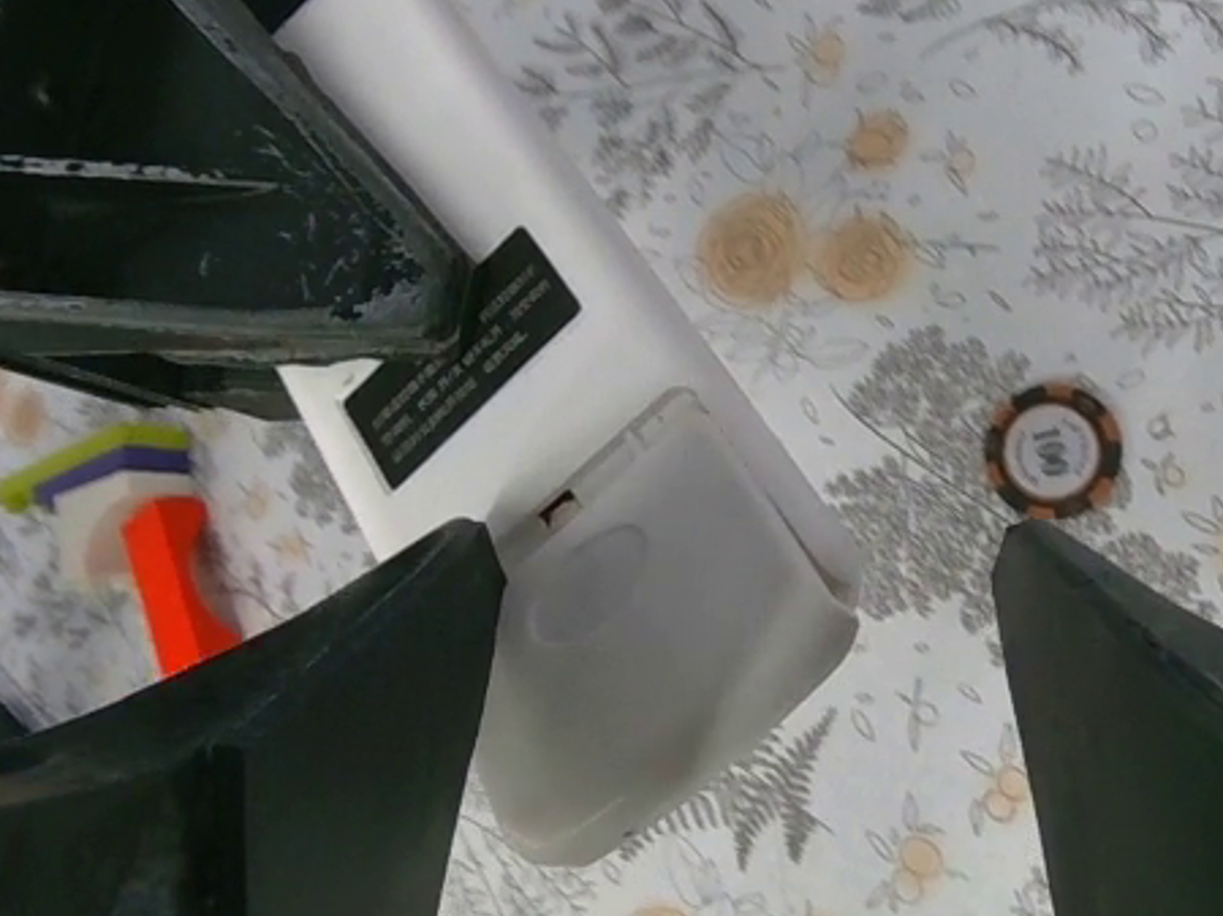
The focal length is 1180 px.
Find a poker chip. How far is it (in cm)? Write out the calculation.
Location: (1050, 444)
Edge pixels: (985, 451), (1121, 451)
Size in pixels = 1121 - 985 = 136 px
Physical size ≈ 3.9 cm
Distance = focal length · physical size / size in pixels = 1180 · 3.9 / 136 = 33.8 cm
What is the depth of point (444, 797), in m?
0.124
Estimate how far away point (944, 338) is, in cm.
36.1
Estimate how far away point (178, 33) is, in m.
0.179
